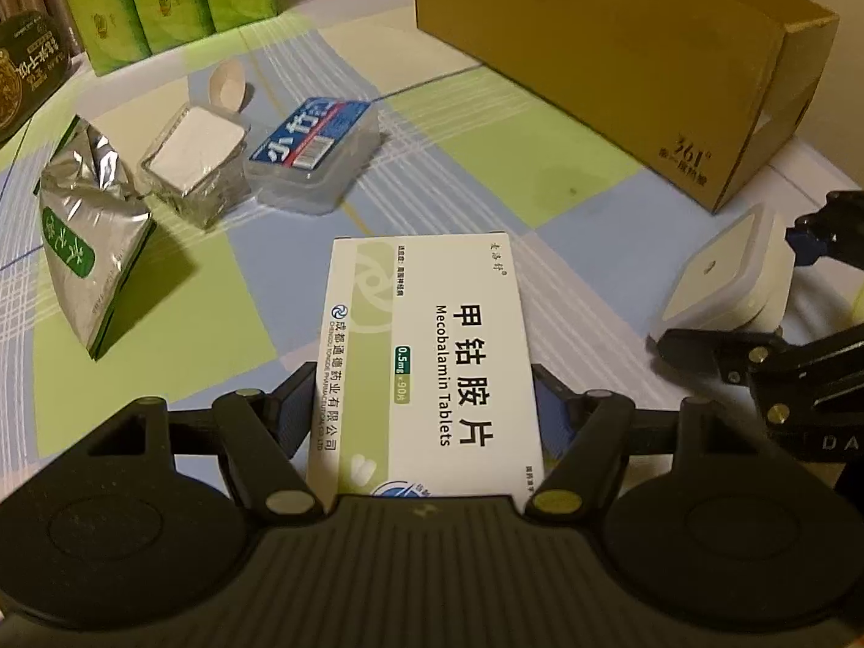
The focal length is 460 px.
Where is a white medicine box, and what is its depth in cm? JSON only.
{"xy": [433, 355], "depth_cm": 14.2}
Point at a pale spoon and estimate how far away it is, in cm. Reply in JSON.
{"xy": [228, 82], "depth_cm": 34.1}
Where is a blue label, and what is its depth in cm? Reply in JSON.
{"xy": [317, 152], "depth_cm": 24.7}
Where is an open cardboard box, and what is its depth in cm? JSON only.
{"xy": [617, 55], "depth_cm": 25.0}
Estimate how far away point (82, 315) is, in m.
0.196
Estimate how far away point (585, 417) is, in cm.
10.1
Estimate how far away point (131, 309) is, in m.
0.215
